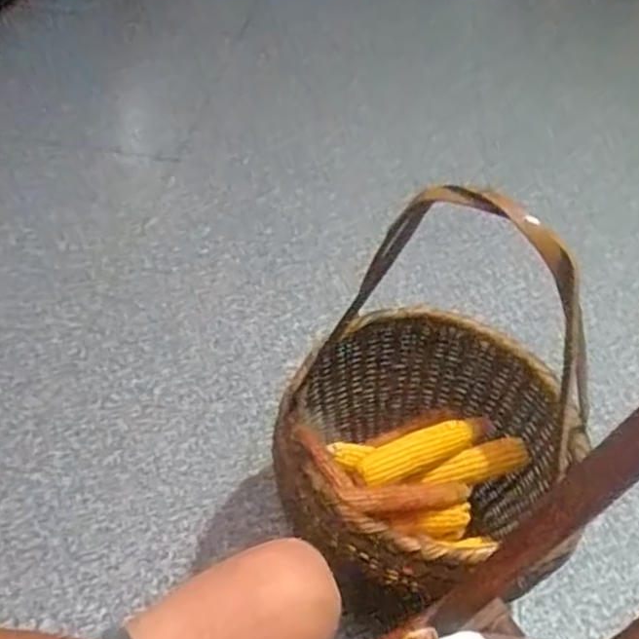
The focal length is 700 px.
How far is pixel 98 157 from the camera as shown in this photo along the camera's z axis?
182.4 centimetres

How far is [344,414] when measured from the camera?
1.088 m

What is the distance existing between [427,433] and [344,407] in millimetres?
152

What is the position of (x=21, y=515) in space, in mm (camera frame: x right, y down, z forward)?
(-455, 300, 1071)

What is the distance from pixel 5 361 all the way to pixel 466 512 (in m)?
0.875

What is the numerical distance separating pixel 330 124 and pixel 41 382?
1.082 metres

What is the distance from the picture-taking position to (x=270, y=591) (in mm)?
500

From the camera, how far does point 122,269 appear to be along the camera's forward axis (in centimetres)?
151.1

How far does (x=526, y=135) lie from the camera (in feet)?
6.385

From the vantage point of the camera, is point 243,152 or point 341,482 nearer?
point 341,482

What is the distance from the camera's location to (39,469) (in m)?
1.135

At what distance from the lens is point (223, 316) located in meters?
1.402

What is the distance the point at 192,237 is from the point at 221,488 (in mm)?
655

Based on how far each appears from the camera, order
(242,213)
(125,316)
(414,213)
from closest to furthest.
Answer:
(414,213)
(125,316)
(242,213)

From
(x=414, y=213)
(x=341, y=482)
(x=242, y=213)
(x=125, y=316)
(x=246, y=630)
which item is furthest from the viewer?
(x=242, y=213)

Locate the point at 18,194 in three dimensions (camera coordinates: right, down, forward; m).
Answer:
(-0.709, -0.295, 1.683)

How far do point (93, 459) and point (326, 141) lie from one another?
1.102m

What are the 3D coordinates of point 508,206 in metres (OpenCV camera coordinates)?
(0.171, -0.101, 0.628)

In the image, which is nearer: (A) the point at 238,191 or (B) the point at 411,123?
(A) the point at 238,191

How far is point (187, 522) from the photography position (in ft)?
3.515

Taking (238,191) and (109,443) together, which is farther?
(238,191)

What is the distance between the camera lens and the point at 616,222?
1.674 metres

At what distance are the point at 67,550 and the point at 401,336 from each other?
0.586m
